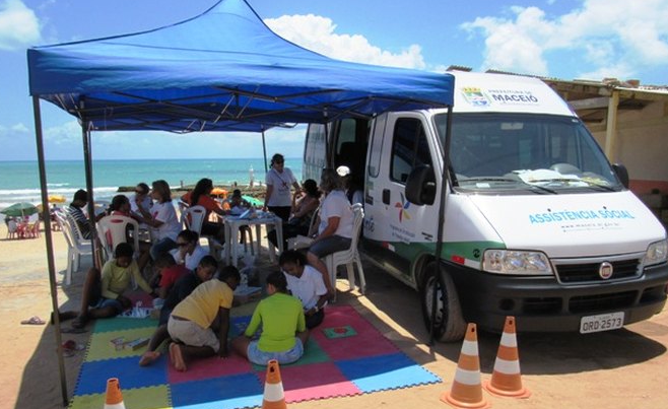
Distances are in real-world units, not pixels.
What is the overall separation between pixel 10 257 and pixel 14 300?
388 cm

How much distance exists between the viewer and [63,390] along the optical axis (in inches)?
143

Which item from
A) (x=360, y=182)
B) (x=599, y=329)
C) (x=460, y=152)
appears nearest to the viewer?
(x=599, y=329)

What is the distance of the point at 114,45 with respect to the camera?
173 inches

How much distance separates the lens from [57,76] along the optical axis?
11.0ft

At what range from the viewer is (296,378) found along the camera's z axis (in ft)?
13.3

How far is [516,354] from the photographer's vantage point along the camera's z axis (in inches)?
147

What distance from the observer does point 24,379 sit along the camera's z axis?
162 inches

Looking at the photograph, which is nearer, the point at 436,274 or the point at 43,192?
the point at 43,192

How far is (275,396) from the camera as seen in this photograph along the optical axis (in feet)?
8.91

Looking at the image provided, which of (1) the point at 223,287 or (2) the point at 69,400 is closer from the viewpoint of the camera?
(2) the point at 69,400

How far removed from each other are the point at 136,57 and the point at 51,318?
11.0ft

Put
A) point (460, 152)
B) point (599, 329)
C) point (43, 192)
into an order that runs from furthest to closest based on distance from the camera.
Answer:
point (460, 152), point (599, 329), point (43, 192)

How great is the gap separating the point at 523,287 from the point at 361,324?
6.37 ft

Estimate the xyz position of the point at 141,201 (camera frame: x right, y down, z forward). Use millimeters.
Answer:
(-3113, -48, 8050)

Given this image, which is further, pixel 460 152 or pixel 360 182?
pixel 360 182

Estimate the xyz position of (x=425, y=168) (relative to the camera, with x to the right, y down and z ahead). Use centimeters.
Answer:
(84, -33, 459)

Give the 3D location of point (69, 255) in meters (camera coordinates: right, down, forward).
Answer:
(-3.86, 0.74, 7.26)

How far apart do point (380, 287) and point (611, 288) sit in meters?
3.18

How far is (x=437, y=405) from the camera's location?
143 inches

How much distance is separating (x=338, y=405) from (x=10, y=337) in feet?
11.8

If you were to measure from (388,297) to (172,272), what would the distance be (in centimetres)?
263

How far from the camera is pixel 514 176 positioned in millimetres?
4705
